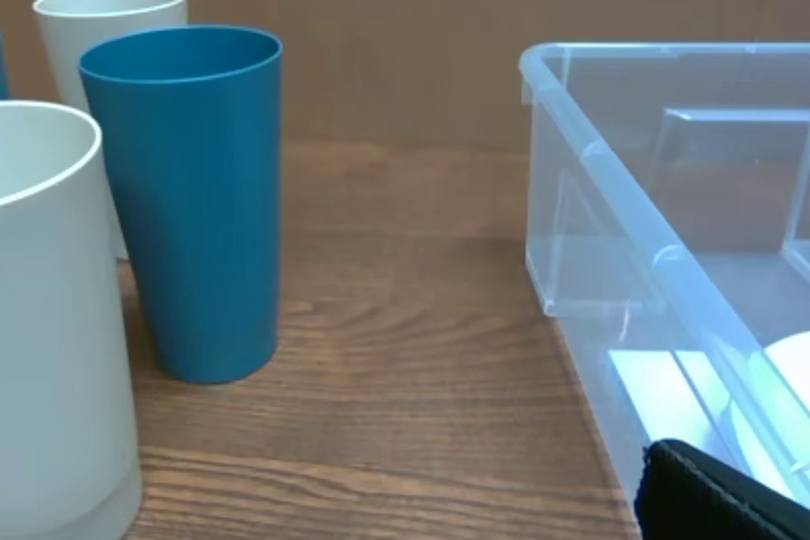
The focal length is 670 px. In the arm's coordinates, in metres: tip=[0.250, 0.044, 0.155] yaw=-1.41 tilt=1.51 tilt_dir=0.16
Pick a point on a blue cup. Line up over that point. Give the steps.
Blue cup: at (183, 82)
Where the gripper would land: below the picture
Error right in the picture ≈ -0.051 m
Error up in the picture ≈ 0.183 m
Picture right, in the arm's axes = (cos(yaw), sin(yaw)) = (cos(-1.41), sin(-1.41)) = (0.160, -0.987)
Picture up, in the arm's axes = (-sin(yaw), cos(yaw)) = (0.987, 0.160)
Move = error right × picture right + error up × picture up = -0.051 × (0.160, -0.987) + 0.183 × (0.987, 0.160) = (0.172, 0.080) m
Goal = tip + move = (0.250, 0.044) + (0.172, 0.080) = (0.422, 0.124) m
Distance to move = √(0.172² + 0.080²) = 0.190 m
Lined up already (within 0.02 m)? 0.190 ≥ 0.02, so no
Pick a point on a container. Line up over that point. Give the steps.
Container: at (751, 211)
Where the gripper would land: below the picture
Error right in the picture ≈ 0.275 m
Error up in the picture ≈ 0.303 m
Picture right, in the arm's axes = (cos(yaw), sin(yaw)) = (cos(-1.41), sin(-1.41)) = (0.160, -0.987)
Picture up, in the arm's axes = (-sin(yaw), cos(yaw)) = (0.987, 0.160)
Move = error right × picture right + error up × picture up = 0.275 × (0.160, -0.987) + 0.303 × (0.987, 0.160) = (0.343, -0.223) m
Goal = tip + move = (0.250, 0.044) + (0.343, -0.223) = (0.593, -0.179) m
Distance to move = √(0.343² + (-0.223)²) = 0.409 m
Lined up already (within 0.02 m)? 0.409 ≥ 0.02, so no
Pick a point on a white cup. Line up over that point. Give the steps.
White cup: at (97, 21)
Where the gripper would land: below the picture
Error right in the picture ≈ -0.120 m
Error up in the picture ≈ 0.301 m
Picture right, in the arm's axes = (cos(yaw), sin(yaw)) = (cos(-1.41), sin(-1.41)) = (0.160, -0.987)
Picture up, in the arm's axes = (-sin(yaw), cos(yaw)) = (0.987, 0.160)
Move = error right × picture right + error up × picture up = -0.120 × (0.160, -0.987) + 0.301 × (0.987, 0.160) = (0.278, 0.167) m
Goal = tip + move = (0.250, 0.044) + (0.278, 0.167) = (0.528, 0.211) m
Distance to move = √(0.278² + 0.167²) = 0.324 m
Lined up already (within 0.02 m)? 0.324 ≥ 0.02, so no
